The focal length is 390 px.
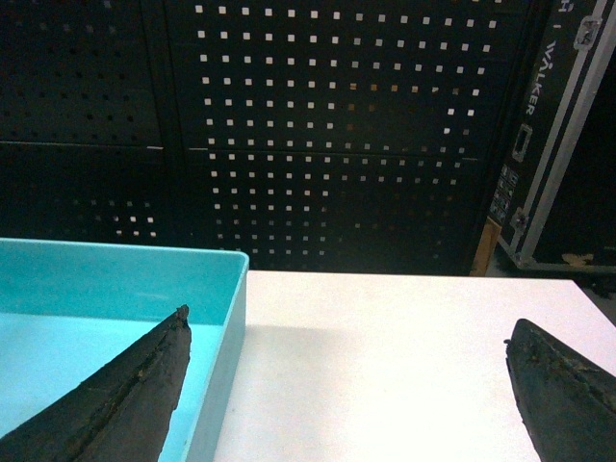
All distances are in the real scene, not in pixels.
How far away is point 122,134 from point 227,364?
0.576 m

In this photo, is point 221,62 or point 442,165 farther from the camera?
point 442,165

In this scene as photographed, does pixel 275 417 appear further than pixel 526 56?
No

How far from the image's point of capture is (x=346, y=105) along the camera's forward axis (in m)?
0.702

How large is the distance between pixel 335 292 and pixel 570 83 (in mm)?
1299

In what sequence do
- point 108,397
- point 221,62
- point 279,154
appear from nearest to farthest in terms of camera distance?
point 108,397 < point 221,62 < point 279,154

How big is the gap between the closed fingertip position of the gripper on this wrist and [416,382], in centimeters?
33.1

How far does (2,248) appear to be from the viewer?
0.409 meters

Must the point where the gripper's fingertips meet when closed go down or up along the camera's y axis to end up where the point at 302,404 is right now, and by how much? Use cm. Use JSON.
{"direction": "down", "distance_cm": 13.6}

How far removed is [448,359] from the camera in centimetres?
42.1

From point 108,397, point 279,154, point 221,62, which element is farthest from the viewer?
point 279,154

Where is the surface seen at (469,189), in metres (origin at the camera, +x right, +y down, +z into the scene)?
(0.320, -0.103, 0.796)

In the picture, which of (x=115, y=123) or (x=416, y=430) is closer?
(x=416, y=430)

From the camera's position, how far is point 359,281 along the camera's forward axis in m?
0.538

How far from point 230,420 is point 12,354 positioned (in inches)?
10.02

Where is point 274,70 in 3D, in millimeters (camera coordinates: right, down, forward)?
(-70, -292, 667)

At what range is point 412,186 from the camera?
791 millimetres

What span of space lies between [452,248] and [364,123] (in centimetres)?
35.7

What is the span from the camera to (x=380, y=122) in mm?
720

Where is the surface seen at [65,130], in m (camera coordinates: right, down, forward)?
(-0.469, -0.204, 0.720)

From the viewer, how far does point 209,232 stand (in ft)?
2.749

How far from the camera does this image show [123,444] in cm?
7.2

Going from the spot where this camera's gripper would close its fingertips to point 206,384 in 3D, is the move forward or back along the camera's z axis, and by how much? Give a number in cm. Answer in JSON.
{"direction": "forward", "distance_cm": 15.0}

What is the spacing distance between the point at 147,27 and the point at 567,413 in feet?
2.454

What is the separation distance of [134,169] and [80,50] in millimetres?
218

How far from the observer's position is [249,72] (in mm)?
668

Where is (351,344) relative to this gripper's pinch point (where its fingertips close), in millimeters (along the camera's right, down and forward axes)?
(33, 97, 337)
